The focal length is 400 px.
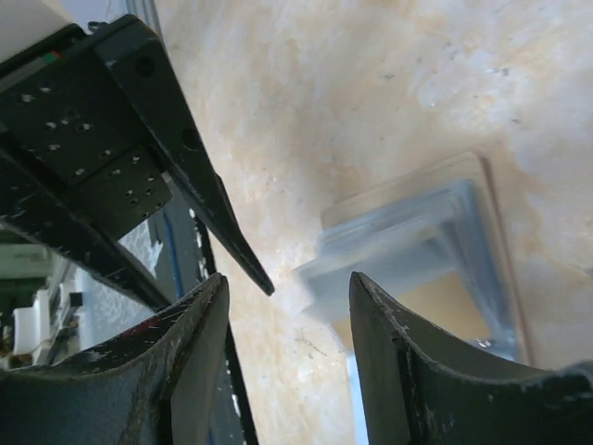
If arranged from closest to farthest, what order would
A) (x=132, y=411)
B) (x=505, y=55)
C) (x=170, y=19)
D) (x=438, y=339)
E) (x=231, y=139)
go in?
(x=132, y=411)
(x=438, y=339)
(x=505, y=55)
(x=231, y=139)
(x=170, y=19)

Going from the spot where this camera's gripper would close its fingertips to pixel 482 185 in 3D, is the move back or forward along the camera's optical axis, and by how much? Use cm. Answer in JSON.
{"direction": "forward", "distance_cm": 2.6}

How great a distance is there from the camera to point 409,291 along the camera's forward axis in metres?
0.189

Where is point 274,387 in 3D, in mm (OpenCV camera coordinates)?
(-16, 121, 294)

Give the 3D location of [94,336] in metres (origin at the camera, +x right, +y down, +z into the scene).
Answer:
(-0.360, 0.202, 0.710)

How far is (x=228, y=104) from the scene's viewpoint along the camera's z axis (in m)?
0.361

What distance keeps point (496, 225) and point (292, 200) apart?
0.475ft

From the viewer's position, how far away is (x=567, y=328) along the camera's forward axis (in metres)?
0.147

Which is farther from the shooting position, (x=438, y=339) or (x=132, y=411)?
(x=438, y=339)

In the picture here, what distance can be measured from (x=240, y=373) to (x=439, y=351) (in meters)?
0.285

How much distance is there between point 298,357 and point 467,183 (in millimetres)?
162

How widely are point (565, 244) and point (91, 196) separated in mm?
198

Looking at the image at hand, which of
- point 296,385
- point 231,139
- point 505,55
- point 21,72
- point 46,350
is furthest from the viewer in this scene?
point 46,350

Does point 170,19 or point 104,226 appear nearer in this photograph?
point 104,226

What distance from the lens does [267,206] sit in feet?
1.006

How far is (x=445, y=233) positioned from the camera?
17.4 cm

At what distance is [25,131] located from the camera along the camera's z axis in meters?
0.145

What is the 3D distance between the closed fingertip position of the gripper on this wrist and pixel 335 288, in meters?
0.080

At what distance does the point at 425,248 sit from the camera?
0.590 feet

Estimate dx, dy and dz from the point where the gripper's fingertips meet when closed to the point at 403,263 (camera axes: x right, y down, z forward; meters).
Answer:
(0.053, -0.002, 0.040)

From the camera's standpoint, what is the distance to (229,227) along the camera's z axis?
0.179 m

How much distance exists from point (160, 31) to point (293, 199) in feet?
1.178

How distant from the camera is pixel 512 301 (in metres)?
0.163

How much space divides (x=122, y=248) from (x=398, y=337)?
12.3cm

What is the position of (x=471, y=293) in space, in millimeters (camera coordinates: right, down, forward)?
(75, 30, 170)

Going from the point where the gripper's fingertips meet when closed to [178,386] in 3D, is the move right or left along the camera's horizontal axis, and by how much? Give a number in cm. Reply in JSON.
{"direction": "left", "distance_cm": 2.2}

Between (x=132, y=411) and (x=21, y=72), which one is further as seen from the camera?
(x=21, y=72)
